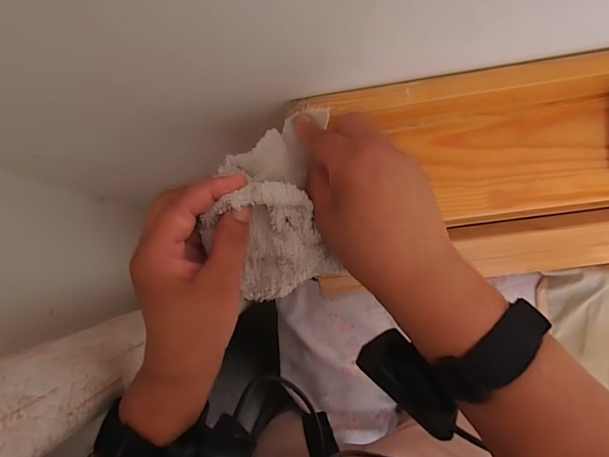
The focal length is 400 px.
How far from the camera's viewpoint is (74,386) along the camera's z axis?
0.236 meters

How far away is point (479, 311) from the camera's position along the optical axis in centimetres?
22.2

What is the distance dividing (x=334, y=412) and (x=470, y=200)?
50.6 centimetres

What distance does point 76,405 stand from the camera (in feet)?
0.759

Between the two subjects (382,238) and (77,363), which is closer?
(382,238)

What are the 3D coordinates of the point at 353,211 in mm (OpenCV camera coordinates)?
(27, -10, 228)

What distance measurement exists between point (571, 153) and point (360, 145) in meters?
0.211

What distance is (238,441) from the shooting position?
0.235 metres

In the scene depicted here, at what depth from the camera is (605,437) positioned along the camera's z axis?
0.204 metres

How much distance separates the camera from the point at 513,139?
0.338 meters

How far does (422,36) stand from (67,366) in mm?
793

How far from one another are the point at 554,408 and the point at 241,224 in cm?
19.4

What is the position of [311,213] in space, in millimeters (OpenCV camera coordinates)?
(4, -10, 265)

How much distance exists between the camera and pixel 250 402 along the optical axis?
0.741 meters

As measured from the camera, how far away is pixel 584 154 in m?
0.336

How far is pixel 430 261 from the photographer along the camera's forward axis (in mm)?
227

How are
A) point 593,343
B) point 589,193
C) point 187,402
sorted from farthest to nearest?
point 593,343 > point 589,193 > point 187,402

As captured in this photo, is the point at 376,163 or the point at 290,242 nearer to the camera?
the point at 376,163

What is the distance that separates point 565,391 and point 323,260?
0.486ft

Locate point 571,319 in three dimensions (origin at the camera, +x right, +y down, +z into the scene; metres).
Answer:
(0.425, 0.143, 0.677)

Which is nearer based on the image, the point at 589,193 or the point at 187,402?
the point at 187,402

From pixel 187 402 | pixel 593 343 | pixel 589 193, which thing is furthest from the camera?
pixel 593 343

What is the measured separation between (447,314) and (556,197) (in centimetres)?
18.6
